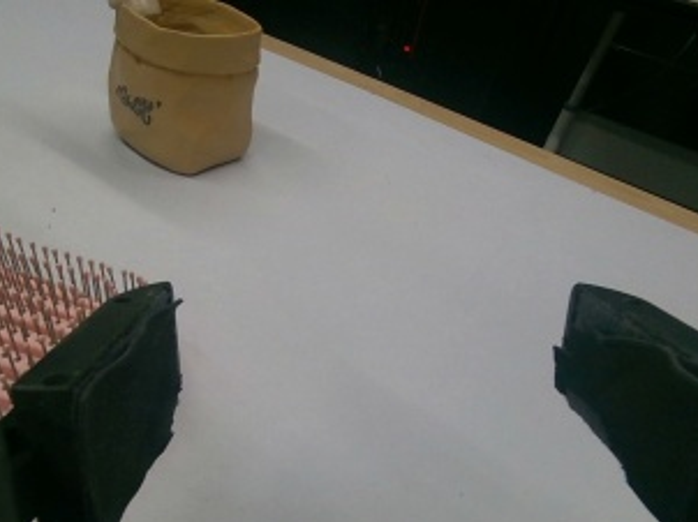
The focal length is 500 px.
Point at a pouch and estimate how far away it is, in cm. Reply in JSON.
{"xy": [183, 98], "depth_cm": 25.4}
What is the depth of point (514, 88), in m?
1.560
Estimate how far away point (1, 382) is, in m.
0.155
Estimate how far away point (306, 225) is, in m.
0.268
